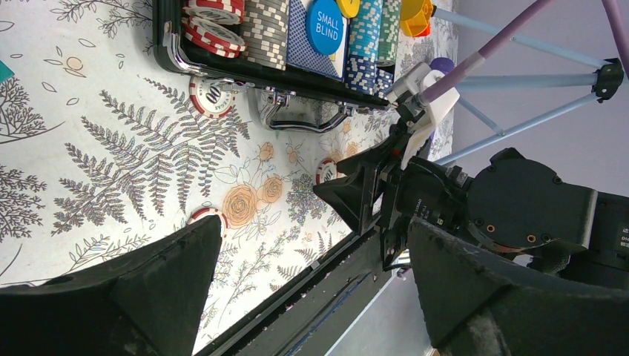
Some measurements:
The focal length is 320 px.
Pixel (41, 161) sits 17.7 centimetres from the camera.
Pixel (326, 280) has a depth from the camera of 42.7 centimetres.
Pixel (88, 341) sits 6.4 centimetres from the camera.
